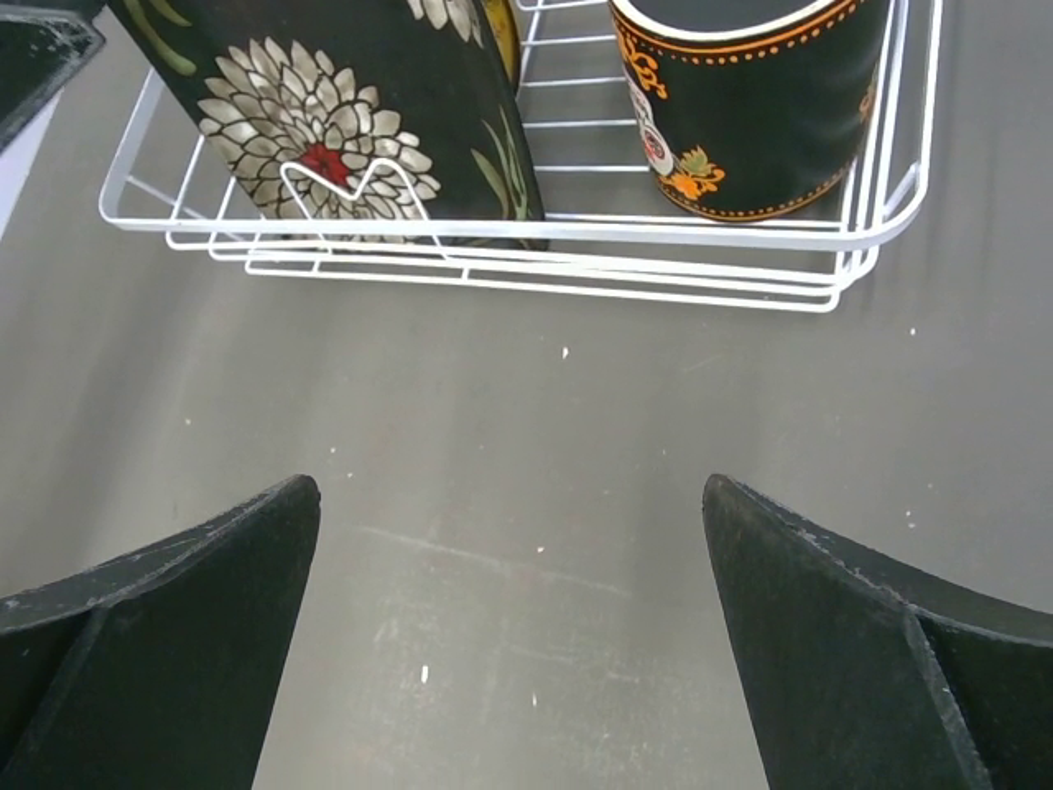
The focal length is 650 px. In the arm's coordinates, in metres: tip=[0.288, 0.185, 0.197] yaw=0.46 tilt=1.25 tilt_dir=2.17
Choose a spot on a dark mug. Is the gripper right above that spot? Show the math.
Dark mug: pixel (751, 91)
Spot straight below the gripper: (656, 566)
Gap right in the image ≈ 0.067 m
Gap up in the image ≈ 0.157 m
Image right, in the arm's axes = (cos(yaw), sin(yaw)) = (cos(0.46), sin(0.46)) = (0.896, 0.444)
Image up, in the arm's axes = (-sin(yaw), cos(yaw)) = (-0.444, 0.896)
Move = gap right × image right + gap up × image up = 0.067 × (0.896, 0.444) + 0.157 × (-0.444, 0.896) = (-0.010, 0.170) m
Target = tip + move = (0.288, 0.185) + (-0.010, 0.170) = (0.278, 0.355) m
Length of the move = √((-0.010)² + 0.170²) = 0.170 m
Lined up (within 0.02 m)? 0.170 ≥ 0.02, so no
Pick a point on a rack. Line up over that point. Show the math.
Rack: pixel (798, 262)
Spot straight below the gripper: (656, 566)
Gap right in the image ≈ 0.083 m
Gap up in the image ≈ 0.144 m
Image right, in the arm's axes = (cos(yaw), sin(yaw)) = (cos(0.46), sin(0.46)) = (0.896, 0.444)
Image up, in the arm's axes = (-sin(yaw), cos(yaw)) = (-0.444, 0.896)
Move = gap right × image right + gap up × image up = 0.083 × (0.896, 0.444) + 0.144 × (-0.444, 0.896) = (0.010, 0.166) m
Target = tip + move = (0.288, 0.185) + (0.010, 0.166) = (0.298, 0.351) m
Length of the move = √(0.010² + 0.166²) = 0.166 m
Lined up before the move (within 0.02 m)? 0.166 ≥ 0.02, so no
